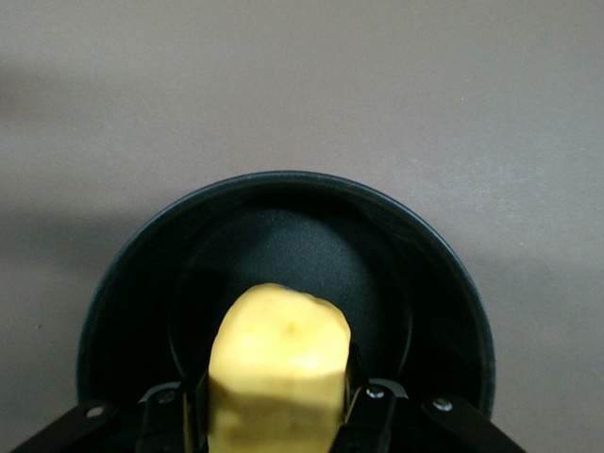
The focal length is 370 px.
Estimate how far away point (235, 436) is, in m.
0.125
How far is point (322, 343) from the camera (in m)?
0.131
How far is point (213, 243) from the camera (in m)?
0.222
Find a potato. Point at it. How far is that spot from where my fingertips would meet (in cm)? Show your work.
Where the fingertips would meet: at (280, 360), depth ≈ 16.4 cm
Potato: at (279, 349), depth ≈ 12.7 cm
Forward = object depth − fingertip depth = 12.7 − 16.4 = -3.7 cm
Right of the fingertips ≈ 0.2 cm
Down from the fingertips ≈ -1.8 cm
Straight-line distance = √(forward² + right² + down²) = √((-3.7)² + 0.2² + (-1.8)²) = 4.1 cm
